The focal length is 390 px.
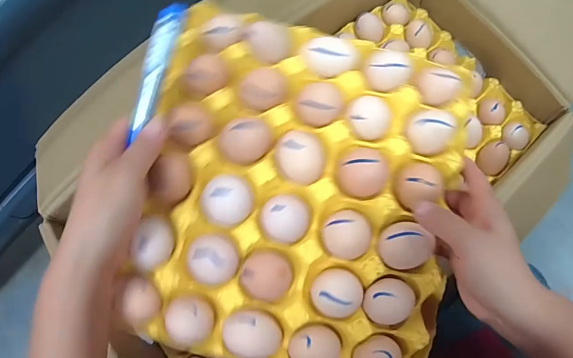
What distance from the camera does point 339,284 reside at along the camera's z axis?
11.64 inches

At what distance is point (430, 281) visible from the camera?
0.29 meters

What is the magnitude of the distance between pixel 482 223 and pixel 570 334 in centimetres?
10.9

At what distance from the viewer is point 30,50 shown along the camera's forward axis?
0.41 m

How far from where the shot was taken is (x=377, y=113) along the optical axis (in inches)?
12.65

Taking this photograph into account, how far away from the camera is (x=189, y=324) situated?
0.27 meters

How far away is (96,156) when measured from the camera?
0.24 meters

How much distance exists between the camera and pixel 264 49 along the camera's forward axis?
336mm

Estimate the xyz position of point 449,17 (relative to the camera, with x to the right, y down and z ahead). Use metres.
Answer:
(0.230, -0.231, 0.484)

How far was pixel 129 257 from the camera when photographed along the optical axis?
10.36 inches

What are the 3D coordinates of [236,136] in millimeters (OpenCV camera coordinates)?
(-40, -34, 310)

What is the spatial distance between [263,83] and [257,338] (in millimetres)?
203

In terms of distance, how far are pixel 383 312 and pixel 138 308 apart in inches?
7.47

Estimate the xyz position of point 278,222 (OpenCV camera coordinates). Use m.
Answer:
(-0.007, 0.034, 0.296)

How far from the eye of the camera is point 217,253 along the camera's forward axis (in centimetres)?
27.8

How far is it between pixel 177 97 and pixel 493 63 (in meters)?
0.42
